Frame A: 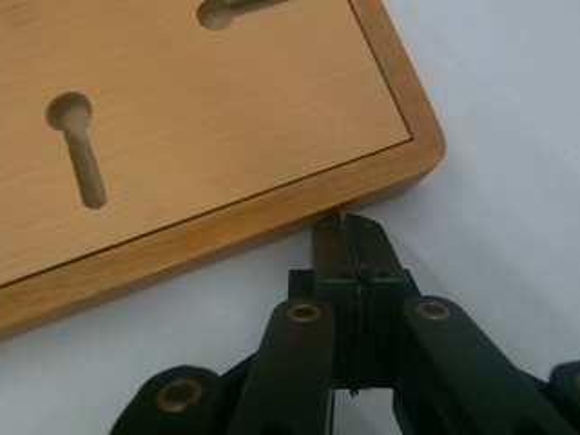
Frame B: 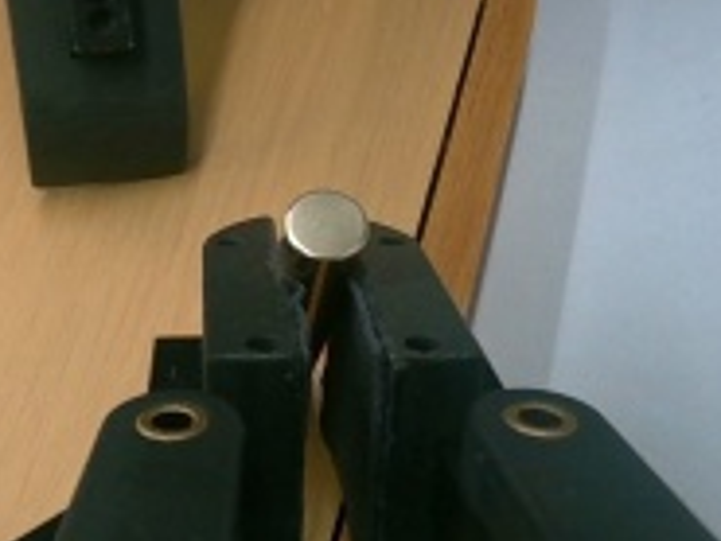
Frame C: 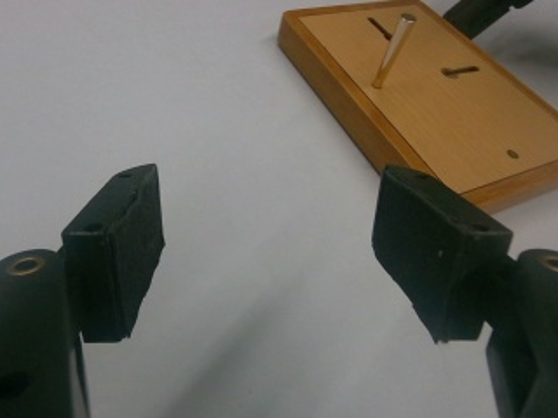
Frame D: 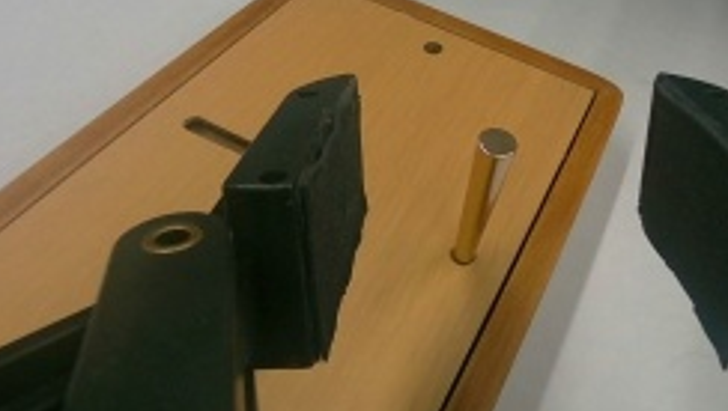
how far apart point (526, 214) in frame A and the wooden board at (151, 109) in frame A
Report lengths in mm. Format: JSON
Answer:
{"estimate_mm": 134}
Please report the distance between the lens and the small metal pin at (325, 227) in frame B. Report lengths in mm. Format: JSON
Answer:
{"estimate_mm": 96}
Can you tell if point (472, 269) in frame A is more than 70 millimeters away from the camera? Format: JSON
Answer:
{"estimate": true}
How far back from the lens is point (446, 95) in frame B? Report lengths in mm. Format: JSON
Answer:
{"estimate_mm": 157}
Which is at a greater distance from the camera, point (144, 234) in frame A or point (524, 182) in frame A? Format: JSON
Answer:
{"estimate": "point (524, 182) in frame A"}
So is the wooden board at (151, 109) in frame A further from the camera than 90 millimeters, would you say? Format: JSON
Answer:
{"estimate": true}
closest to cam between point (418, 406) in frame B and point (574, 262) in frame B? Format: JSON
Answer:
{"estimate": "point (418, 406) in frame B"}
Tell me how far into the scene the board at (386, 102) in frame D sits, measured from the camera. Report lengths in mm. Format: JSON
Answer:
{"estimate_mm": 213}
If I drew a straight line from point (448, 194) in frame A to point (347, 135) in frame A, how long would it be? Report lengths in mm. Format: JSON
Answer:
{"estimate_mm": 45}
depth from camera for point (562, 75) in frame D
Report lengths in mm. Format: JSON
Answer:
{"estimate_mm": 226}
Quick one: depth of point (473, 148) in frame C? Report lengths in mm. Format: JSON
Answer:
{"estimate_mm": 210}
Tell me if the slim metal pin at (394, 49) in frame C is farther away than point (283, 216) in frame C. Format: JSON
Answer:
{"estimate": true}
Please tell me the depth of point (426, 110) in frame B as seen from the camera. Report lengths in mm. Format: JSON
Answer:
{"estimate_mm": 154}
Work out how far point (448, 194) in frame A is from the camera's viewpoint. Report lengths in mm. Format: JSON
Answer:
{"estimate_mm": 139}
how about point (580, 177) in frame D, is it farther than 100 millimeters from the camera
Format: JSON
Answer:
{"estimate": true}
